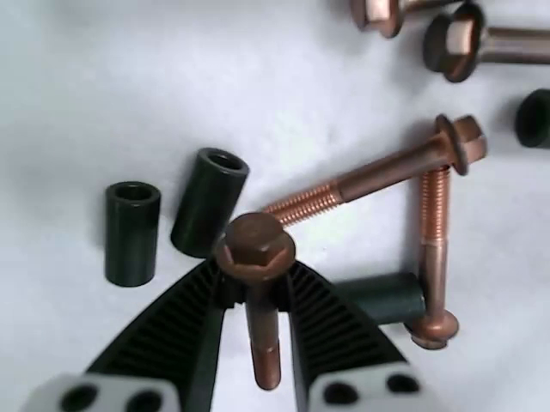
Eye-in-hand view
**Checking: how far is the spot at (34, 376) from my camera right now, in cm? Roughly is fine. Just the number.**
18

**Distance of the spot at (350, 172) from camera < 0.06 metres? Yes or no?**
No.

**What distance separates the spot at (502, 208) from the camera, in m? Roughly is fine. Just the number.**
0.14

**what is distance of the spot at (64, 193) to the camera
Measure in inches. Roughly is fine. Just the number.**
5

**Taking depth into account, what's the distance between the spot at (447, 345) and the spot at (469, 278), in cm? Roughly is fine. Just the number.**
3

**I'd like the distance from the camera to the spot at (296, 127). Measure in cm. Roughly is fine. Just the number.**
12

